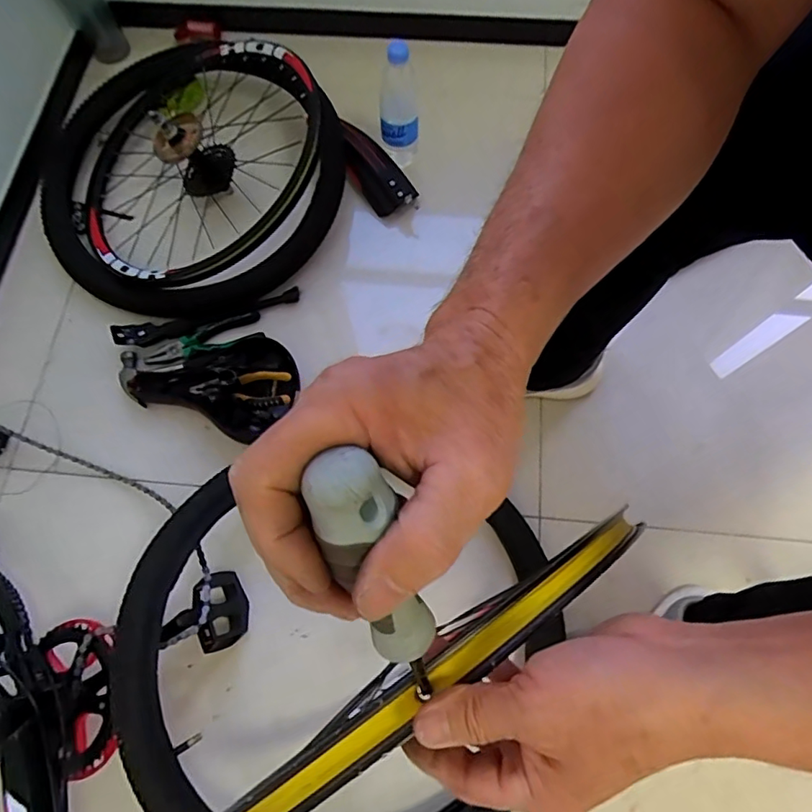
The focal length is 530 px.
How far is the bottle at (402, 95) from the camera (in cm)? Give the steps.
Edge pixels: (393, 39), (402, 168)
Physical span ≈ 21.4 cm
Span in the image = √((402 - 393)² + (168 - 39)²) = 129 px
Depth = focal length × physical span / span in the image = 530 × 21.4 / 129 = 87.9 cm
